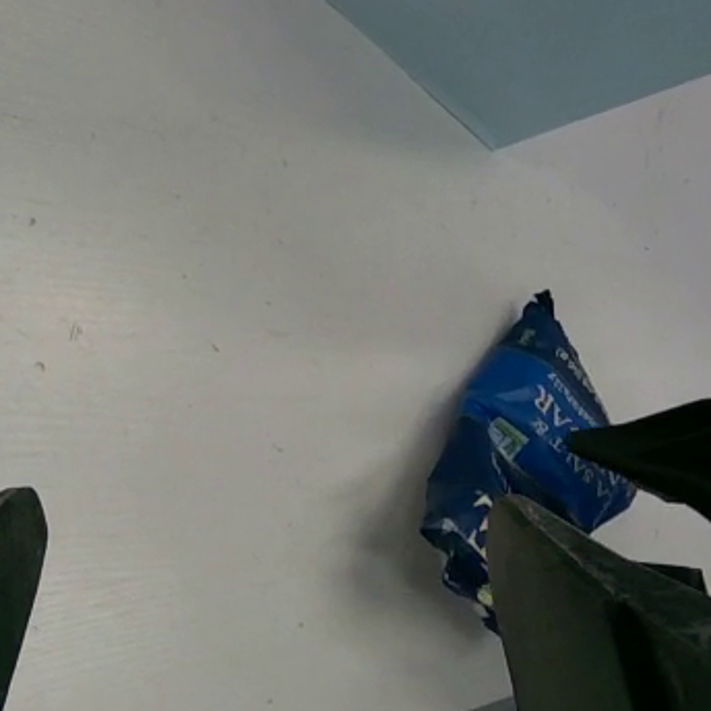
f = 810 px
Current distance from fingertips to the blue chip bag at pixel [528, 395]?
Measured from the fingertips, the blue chip bag at pixel [528, 395] is 12.8 inches away.
